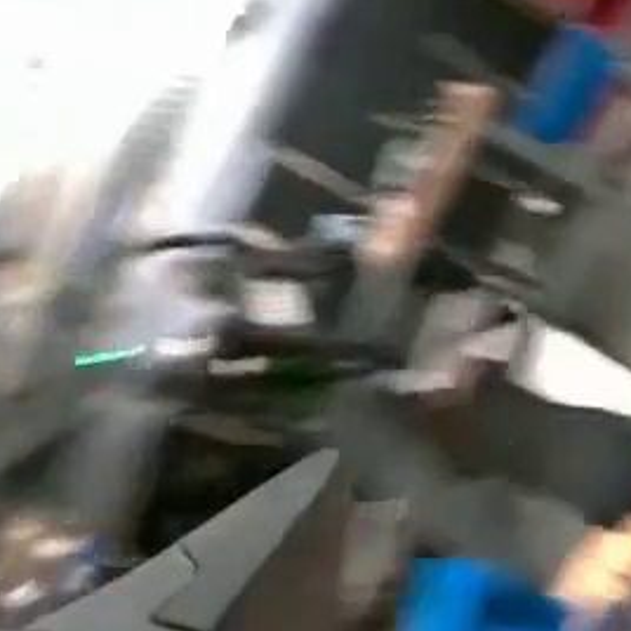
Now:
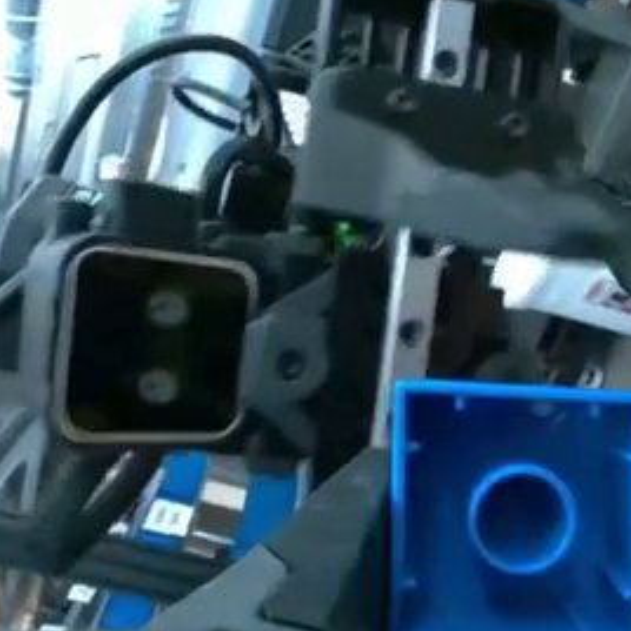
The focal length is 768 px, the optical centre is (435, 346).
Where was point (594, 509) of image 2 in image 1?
moved
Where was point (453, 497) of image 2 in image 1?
moved
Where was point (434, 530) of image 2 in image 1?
moved
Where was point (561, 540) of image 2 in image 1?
moved
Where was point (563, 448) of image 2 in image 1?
moved
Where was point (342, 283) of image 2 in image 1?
moved
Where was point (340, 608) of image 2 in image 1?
on the gripper
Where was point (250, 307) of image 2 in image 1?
hidden
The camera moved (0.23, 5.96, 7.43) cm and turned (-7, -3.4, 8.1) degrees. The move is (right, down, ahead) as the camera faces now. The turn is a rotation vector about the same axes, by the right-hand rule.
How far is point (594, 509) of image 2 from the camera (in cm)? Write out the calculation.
In image 1: it moved, so can't triangulate
Estimated depth: about 9.7 cm
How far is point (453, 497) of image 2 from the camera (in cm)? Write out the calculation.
In image 1: it moved, so can't triangulate
Estimated depth: about 9.6 cm
